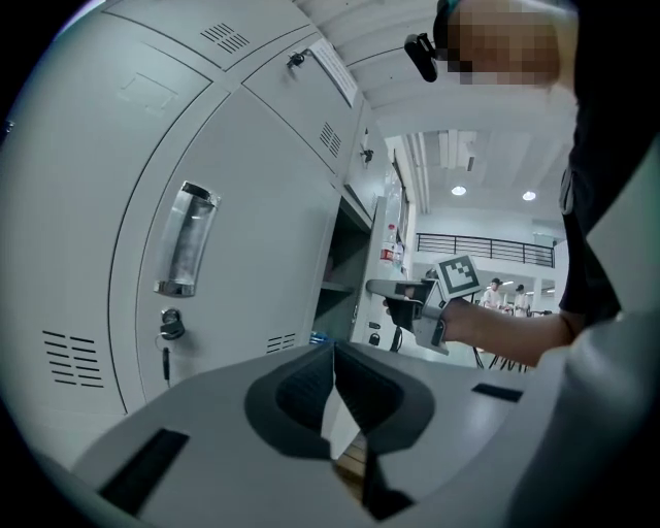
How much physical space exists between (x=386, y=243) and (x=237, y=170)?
723mm

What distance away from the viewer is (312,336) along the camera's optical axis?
0.45 metres

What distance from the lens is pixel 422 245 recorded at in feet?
18.25

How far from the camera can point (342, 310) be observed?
1.972ft

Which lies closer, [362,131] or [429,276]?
[429,276]

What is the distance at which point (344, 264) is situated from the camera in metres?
0.63

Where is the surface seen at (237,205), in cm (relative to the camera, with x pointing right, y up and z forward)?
(-11.2, 7.1, 16.4)

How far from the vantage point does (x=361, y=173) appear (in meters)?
0.41

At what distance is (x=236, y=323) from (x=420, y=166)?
5.79 metres

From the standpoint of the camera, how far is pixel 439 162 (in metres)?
3.71

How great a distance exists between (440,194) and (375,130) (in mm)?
6495

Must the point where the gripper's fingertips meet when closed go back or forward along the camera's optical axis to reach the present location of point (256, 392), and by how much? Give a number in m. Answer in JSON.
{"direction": "back", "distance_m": 0.061}

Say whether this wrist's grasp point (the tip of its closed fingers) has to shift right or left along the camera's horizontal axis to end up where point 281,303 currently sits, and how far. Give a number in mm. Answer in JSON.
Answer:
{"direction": "left", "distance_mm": 88}

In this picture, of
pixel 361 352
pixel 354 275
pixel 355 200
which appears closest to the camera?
pixel 361 352

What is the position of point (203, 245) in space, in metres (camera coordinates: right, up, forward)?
(-0.134, 0.020, 0.137)

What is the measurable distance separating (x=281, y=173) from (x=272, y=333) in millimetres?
250

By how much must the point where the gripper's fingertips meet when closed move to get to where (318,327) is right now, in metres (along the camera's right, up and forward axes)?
(-0.063, -0.220, 0.539)

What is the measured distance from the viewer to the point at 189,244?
0.12 metres

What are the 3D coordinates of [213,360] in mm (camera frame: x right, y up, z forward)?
(-146, -119, 149)

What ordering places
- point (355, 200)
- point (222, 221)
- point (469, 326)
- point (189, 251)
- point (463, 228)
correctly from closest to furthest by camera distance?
point (189, 251) → point (222, 221) → point (469, 326) → point (355, 200) → point (463, 228)

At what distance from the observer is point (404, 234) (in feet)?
17.40

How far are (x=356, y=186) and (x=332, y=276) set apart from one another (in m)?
0.38

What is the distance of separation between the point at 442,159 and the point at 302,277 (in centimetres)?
571.3

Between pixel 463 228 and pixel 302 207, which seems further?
pixel 463 228

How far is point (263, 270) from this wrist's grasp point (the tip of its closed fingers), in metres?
0.15

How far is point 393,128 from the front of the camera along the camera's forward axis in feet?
3.76
